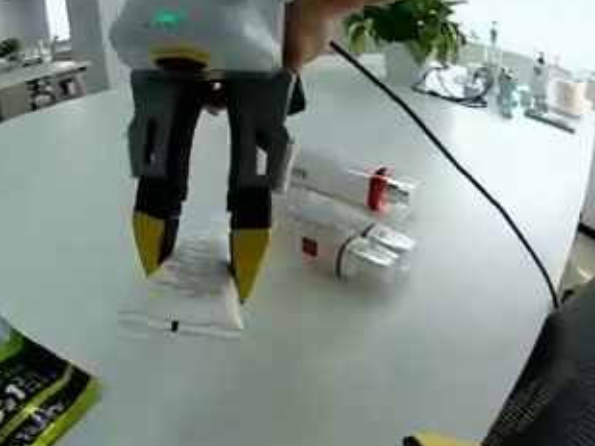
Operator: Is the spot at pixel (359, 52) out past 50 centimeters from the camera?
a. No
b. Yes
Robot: b. Yes
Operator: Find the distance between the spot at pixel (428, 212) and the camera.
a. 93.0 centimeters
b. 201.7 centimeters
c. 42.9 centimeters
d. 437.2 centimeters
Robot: c. 42.9 centimeters
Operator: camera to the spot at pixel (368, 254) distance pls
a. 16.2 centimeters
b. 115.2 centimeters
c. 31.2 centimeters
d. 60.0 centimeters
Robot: c. 31.2 centimeters
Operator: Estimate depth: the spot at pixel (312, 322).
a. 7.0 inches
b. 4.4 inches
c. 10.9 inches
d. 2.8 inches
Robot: c. 10.9 inches
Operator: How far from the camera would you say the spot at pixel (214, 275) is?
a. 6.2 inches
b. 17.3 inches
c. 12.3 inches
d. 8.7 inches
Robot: d. 8.7 inches
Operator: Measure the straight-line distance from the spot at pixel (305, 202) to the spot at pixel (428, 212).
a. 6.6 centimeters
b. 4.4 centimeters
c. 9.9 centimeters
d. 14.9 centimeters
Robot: d. 14.9 centimeters
